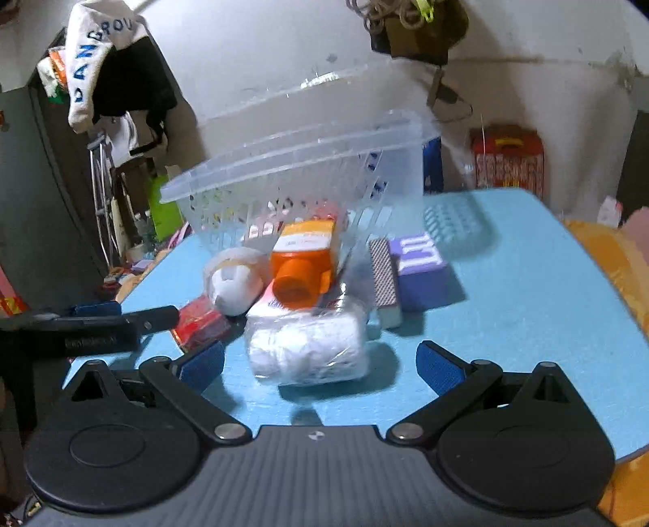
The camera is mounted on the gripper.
Query: Where along the depth axis is the point at (215, 139), counting from the camera?
(a) 192 centimetres (b) 63 centimetres (c) 110 centimetres
Result: c
Query: Identify the one closer to the camera: the point at (97, 342) or the point at (287, 154).
(a) the point at (97, 342) (b) the point at (287, 154)
Result: a
Query: Does the point at (514, 208) or the point at (345, 358) sit farther from the camera?
(a) the point at (514, 208) (b) the point at (345, 358)
Result: a
Query: distance camera the point at (190, 62)
(a) 11 centimetres (b) 22 centimetres (c) 92 centimetres (d) 45 centimetres
Result: c
Query: Not the pixel distance, the real one: how far is the point at (287, 154) from the point at (215, 139)?
(a) 169 centimetres (b) 426 centimetres (c) 107 centimetres (d) 269 centimetres
Result: c
Query: Please verify whether the lens is less than 40 centimetres from the point at (334, 387).
(a) Yes (b) No
Result: a
